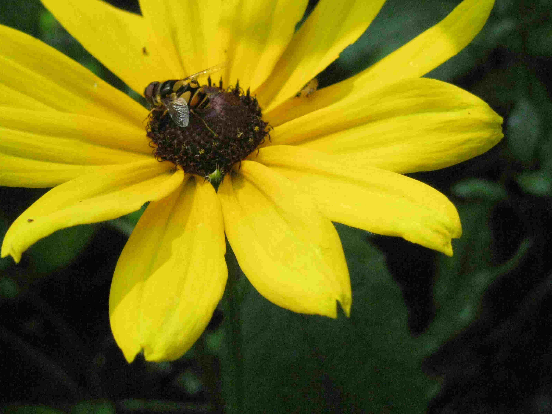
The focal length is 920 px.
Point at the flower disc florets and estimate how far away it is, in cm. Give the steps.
Position in the image: (210, 131)
Opposite edges: (154, 148), (261, 116)
Size in pixels = √((261 - 154)² + (148 - 116)²) = 112 px
True size ≈ 1.5 cm
Distance = focal length × true size / size in pixels = 920 × 1.5 / 112 = 12.3 cm
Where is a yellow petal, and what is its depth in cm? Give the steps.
Position in the image: (399, 128)
Opposite edges: (271, 131), (501, 122)
Size in pixels = √((501 - 271)² + (131 - 122)²) = 230 px
True size ≈ 2.8 cm
Distance = focal length × true size / size in pixels = 920 × 2.8 / 230 = 11.2 cm
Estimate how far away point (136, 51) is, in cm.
12.4
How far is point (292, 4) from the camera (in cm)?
12.2
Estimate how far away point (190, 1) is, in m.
0.125
